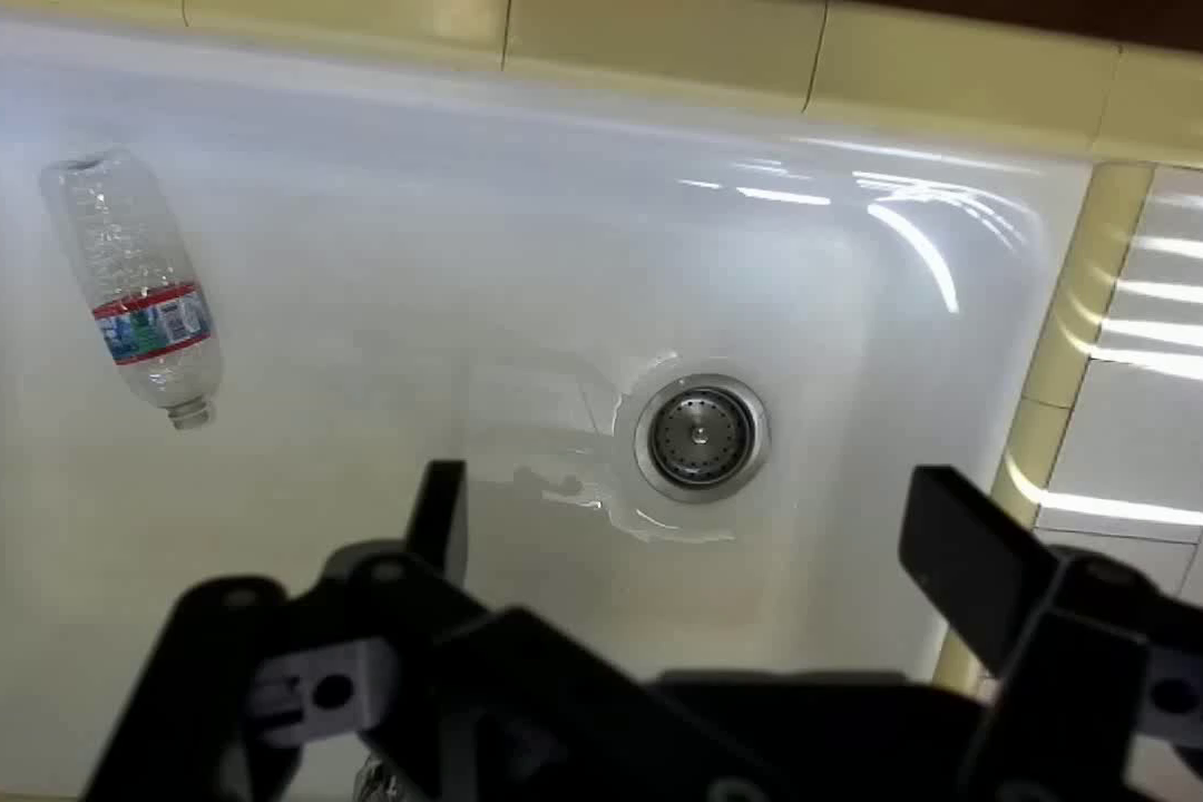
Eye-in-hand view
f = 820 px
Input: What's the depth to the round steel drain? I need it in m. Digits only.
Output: 0.673
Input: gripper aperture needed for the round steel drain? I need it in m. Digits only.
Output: 0.110
